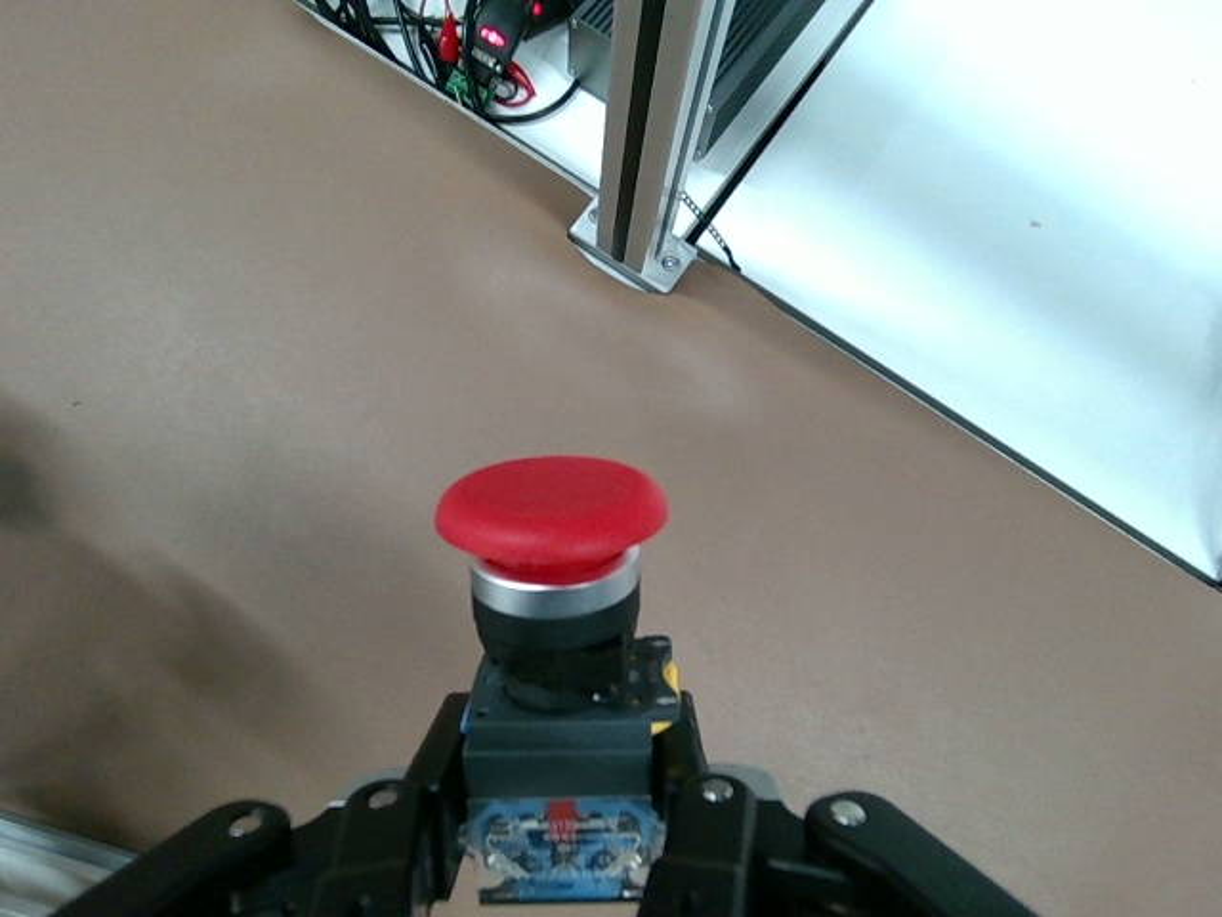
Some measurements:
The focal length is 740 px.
> Width of the red button at (x=548, y=520) please. Answer in centimetres. Digits only.
4.0
> Depth of the red button at (x=548, y=520) from the viewer? Answer in centimetres. Digits only.
12.3
